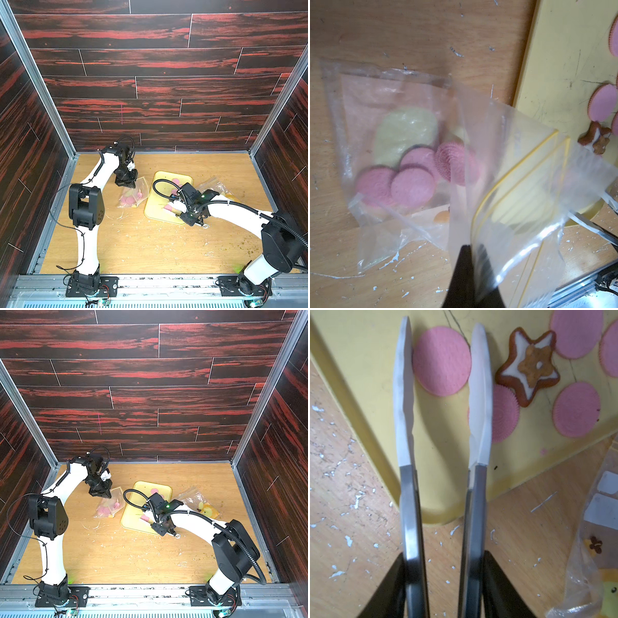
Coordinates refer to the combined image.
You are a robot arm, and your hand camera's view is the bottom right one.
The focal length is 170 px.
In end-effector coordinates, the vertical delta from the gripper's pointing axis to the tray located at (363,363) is 3.6 inches up.
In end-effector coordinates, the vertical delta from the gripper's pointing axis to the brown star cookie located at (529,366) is 3.6 inches up.
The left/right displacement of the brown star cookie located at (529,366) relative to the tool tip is 2.5 inches to the right.
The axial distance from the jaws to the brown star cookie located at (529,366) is 3.0 inches.
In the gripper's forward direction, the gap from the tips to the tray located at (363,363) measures 3.0 inches.
